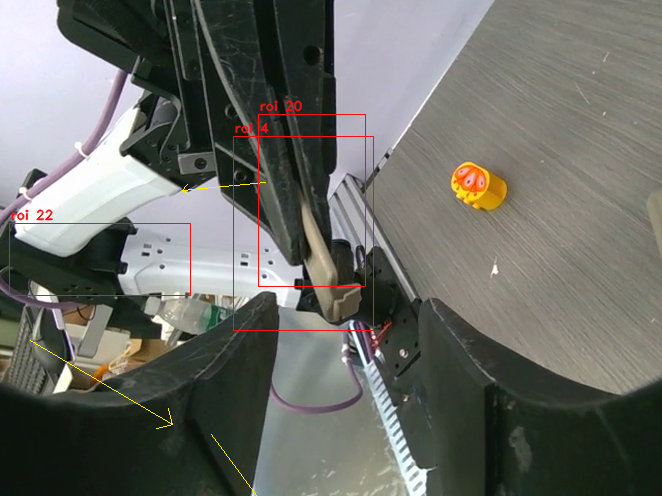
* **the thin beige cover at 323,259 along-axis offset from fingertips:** 13 mm.
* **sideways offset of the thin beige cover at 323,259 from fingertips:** 9 mm left.
